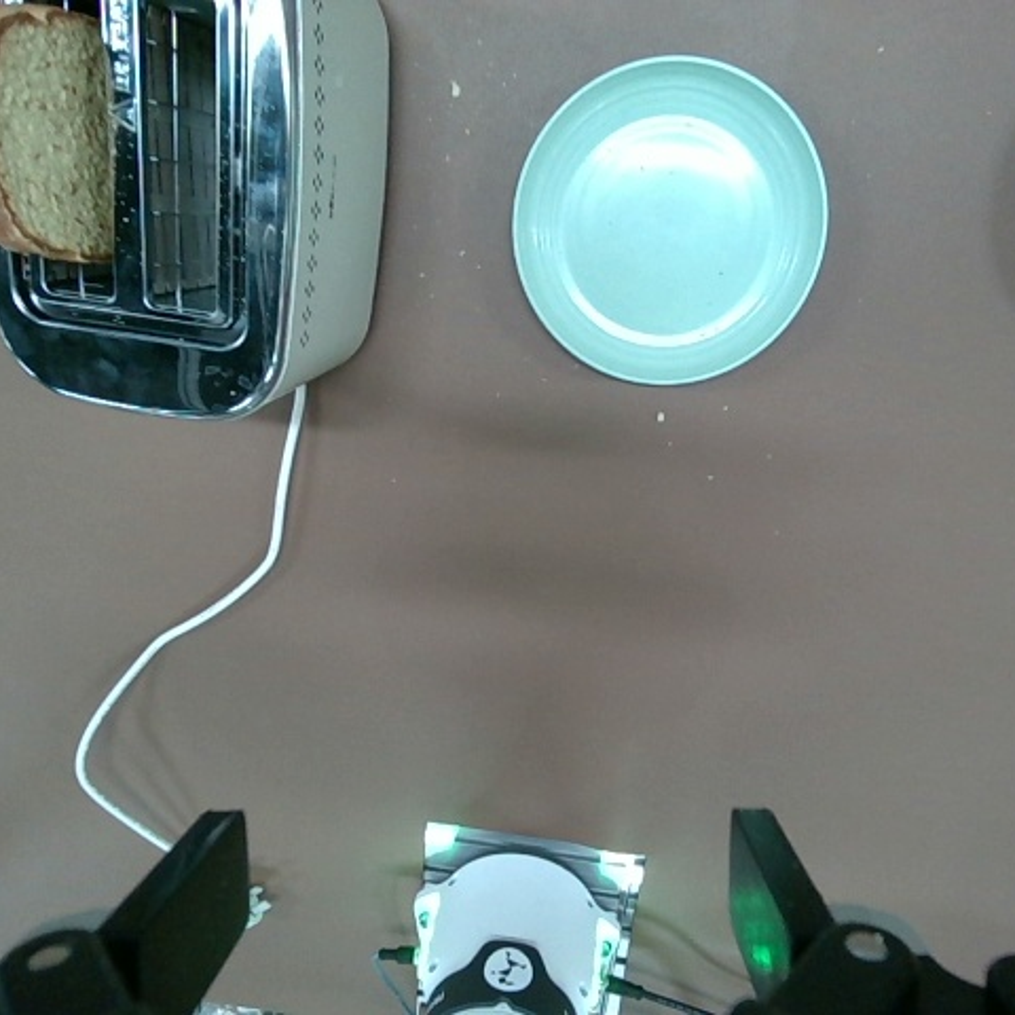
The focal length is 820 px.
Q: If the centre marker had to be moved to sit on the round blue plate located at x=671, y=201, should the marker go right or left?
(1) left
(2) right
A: (2) right
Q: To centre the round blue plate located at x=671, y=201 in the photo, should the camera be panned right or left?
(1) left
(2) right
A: (2) right
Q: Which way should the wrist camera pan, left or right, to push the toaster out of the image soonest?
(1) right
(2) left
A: (1) right
